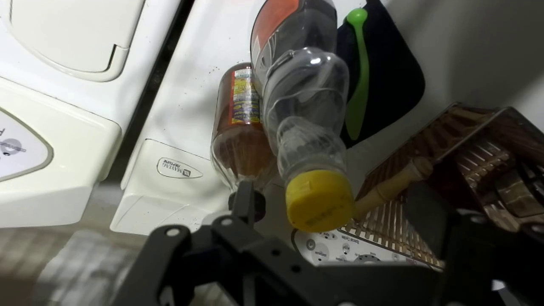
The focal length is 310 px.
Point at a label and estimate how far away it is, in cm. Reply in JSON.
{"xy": [172, 168], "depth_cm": 44.4}
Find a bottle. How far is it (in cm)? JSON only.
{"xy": [301, 71], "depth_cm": 20.9}
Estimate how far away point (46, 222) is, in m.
0.405
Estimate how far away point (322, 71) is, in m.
0.205
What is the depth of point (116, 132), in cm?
42.2
